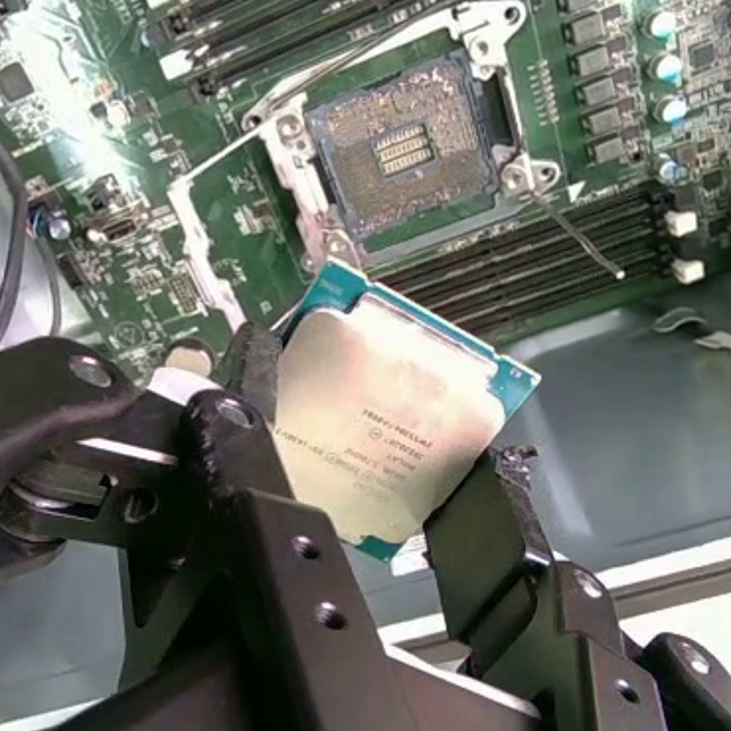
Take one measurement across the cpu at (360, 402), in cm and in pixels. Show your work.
Real span ≈ 4.3 cm
Edge pixels: (280, 348), (465, 473)
Span in pixels = √((465 − 280)² + (473 − 348)²) = 223 px
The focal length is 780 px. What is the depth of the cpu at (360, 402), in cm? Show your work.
Depth = focal length × real span ÷ span in pixels = 780 × 4.3 ÷ 223 = 15.0 cm
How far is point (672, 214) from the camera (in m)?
0.283
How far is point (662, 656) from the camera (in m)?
0.109
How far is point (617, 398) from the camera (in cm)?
28.2
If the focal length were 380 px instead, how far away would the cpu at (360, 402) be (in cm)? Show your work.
Depth = focal length × real span ÷ span in pixels = 380 × 4.3 ÷ 223 = 7.3 cm
